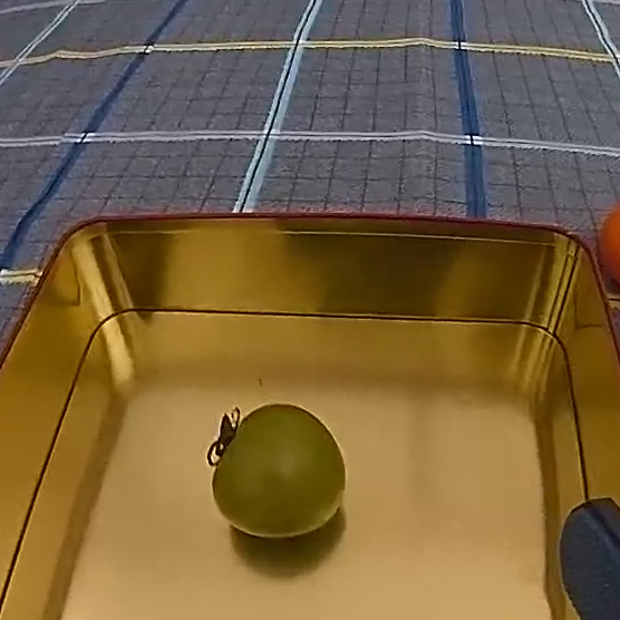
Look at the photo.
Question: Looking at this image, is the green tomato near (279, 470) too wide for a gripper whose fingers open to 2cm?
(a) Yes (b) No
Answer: (a)

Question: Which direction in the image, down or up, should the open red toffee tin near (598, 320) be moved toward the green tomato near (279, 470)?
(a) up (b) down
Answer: (b)

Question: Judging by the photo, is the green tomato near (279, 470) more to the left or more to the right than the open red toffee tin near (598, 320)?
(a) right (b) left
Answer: (b)

